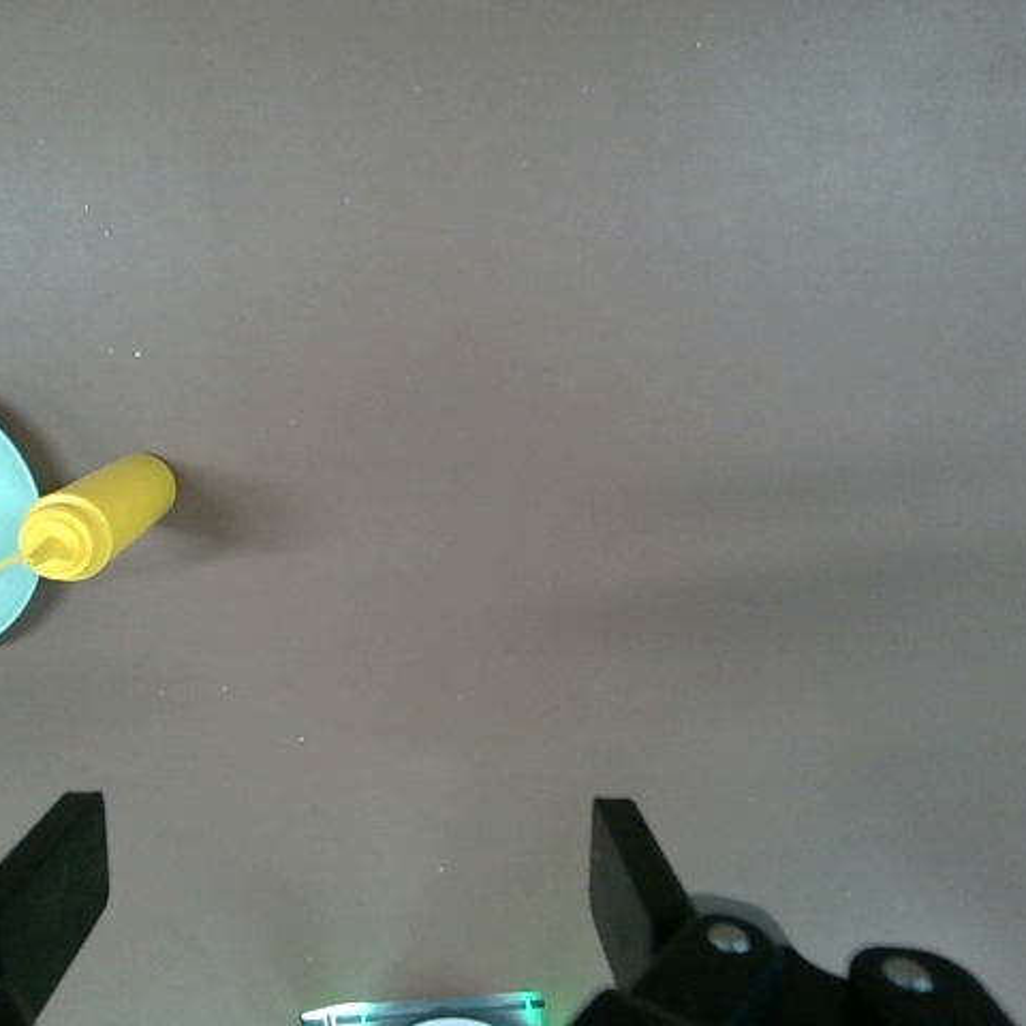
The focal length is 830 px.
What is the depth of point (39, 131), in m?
0.51
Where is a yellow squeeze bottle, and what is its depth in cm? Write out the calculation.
Position in the image: (86, 522)
Edge pixels: (71, 485), (124, 546)
Apparent span = √((124 - 71)² + (546 - 485)²) = 81 px
Actual span ≈ 4.2 cm
Depth = focal length · actual span / apparent span = 830 · 4.2 / 81 = 43.0 cm
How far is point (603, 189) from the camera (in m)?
0.52
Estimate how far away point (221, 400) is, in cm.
55.0
